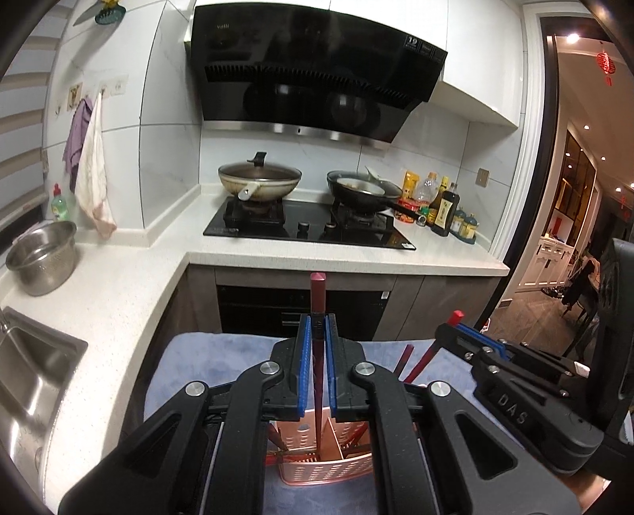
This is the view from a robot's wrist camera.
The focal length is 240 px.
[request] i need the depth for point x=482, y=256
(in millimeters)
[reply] The range from the camera to point x=482, y=256 is 959 mm.
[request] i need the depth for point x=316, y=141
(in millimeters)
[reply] The range from the camera to point x=316, y=141 is 1075 mm.
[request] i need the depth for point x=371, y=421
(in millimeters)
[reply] The range from the camera to point x=371, y=421 is 62 mm.
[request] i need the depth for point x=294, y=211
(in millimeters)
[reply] The range from the camera to point x=294, y=211 is 1015 mm.
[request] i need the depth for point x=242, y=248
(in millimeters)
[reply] The range from the camera to point x=242, y=248 is 688 mm.
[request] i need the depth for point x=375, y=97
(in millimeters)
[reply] The range from the camera to point x=375, y=97 is 824 mm.
